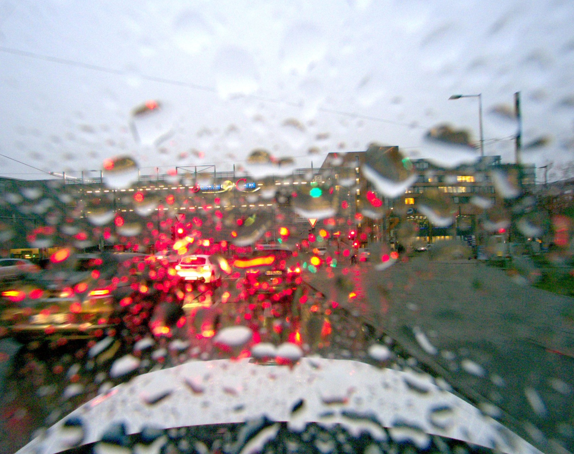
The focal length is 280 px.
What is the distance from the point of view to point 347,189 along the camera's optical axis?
21.4 meters

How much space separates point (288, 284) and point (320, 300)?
1069 millimetres

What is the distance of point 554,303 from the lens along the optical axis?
21.6 feet

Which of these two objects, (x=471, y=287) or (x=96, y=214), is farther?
(x=96, y=214)

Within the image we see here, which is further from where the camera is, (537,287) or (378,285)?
(378,285)

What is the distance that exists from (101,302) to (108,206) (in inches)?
3380

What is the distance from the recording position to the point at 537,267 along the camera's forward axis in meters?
14.5

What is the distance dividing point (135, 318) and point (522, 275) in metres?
13.8

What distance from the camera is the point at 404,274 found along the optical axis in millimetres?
14067

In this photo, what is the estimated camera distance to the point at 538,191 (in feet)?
56.0

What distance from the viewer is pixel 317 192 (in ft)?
71.5

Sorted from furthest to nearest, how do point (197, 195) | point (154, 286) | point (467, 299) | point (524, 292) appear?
point (197, 195)
point (524, 292)
point (467, 299)
point (154, 286)

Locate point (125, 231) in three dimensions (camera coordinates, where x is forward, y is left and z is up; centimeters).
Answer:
(7401, 4436, -111)

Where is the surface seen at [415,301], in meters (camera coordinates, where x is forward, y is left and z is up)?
(7.48, -3.34, -1.93)

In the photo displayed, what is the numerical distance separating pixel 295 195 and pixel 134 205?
68.3 meters

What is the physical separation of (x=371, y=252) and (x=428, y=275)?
837 inches

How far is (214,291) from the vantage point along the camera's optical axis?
12.0 meters

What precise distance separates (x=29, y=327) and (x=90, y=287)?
99cm

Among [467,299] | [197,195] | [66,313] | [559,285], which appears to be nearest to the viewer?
[66,313]

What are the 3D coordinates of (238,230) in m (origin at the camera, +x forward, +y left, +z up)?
(75.71, 13.54, -1.05)

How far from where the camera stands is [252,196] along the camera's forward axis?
251 ft

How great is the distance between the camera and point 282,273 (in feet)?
27.0

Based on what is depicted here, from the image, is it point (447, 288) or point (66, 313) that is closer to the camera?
point (66, 313)
